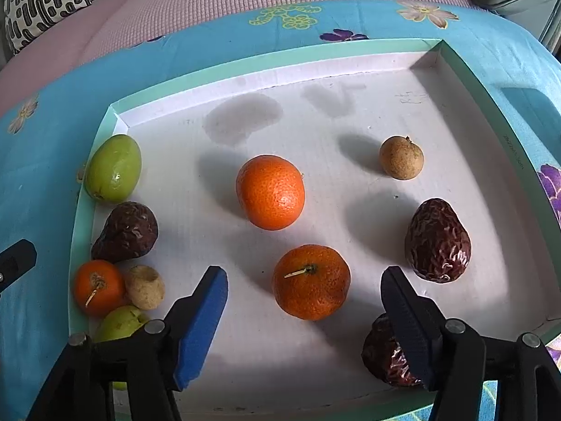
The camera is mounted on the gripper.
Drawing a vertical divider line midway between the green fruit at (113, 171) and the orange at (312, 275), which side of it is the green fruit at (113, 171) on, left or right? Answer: left
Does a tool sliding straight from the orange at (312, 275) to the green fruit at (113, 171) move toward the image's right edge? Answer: no
